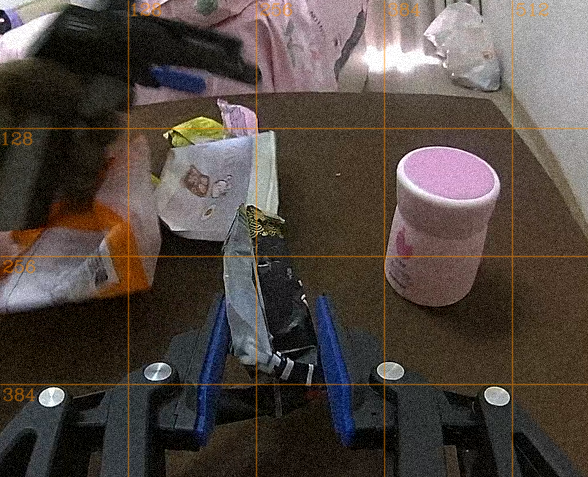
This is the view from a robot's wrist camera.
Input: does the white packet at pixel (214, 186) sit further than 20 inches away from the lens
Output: no
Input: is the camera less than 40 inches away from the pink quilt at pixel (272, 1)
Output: yes
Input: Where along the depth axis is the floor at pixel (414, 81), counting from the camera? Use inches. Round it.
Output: 65
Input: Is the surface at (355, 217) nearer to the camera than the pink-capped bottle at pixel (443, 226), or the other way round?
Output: pink-capped bottle at pixel (443, 226)
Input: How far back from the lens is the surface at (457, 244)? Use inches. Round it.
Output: 6
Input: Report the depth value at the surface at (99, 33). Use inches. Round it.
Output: 6
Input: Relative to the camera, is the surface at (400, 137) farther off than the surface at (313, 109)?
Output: no
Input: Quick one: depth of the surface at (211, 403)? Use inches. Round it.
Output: 3
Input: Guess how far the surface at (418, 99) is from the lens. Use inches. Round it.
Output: 15
